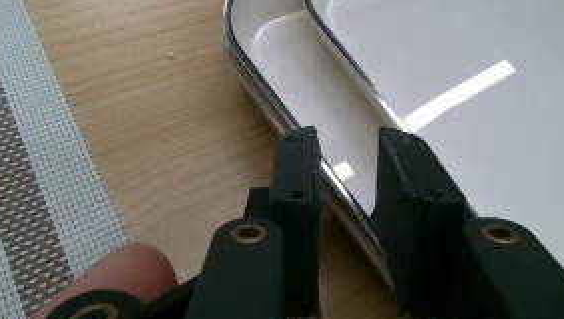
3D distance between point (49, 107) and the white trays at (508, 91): 156 mm.
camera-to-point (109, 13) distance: 155 mm.
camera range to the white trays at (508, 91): 157 mm.
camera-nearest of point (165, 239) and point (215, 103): Point (165, 239).
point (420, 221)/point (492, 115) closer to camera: Point (420, 221).
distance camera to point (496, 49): 167 mm.
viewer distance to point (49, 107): 132 mm.
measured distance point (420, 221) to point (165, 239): 72 mm.
